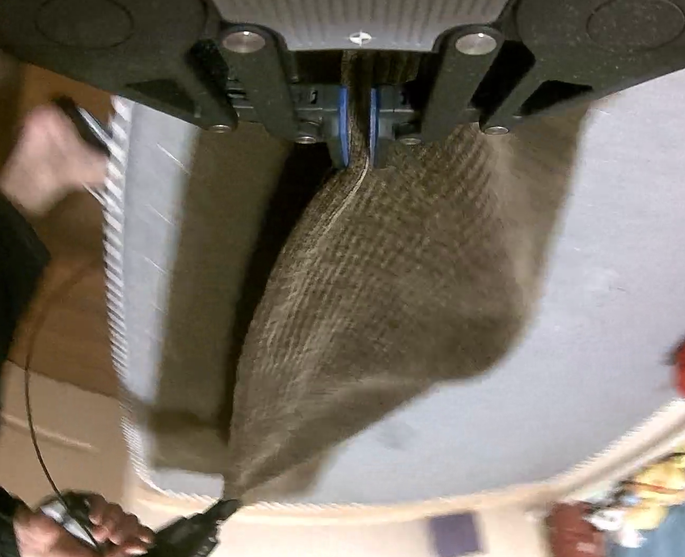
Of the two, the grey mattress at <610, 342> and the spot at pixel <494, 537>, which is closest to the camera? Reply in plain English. The grey mattress at <610, 342>, I think.
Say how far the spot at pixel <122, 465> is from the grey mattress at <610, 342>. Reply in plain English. Approximately 144 centimetres.
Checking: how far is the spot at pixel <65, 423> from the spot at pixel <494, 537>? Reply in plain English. I get 179 centimetres.
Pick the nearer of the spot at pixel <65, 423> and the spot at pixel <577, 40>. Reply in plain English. The spot at pixel <577, 40> is closest.
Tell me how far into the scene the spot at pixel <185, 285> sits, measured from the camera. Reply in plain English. Maybe 32 centimetres.
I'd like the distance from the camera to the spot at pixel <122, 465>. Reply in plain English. I'd say 112 centimetres.
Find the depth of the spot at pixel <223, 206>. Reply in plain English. About 27 centimetres from the camera.
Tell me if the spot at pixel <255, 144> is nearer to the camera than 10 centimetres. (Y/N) N
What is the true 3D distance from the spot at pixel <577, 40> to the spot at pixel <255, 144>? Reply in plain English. 21 centimetres or so.
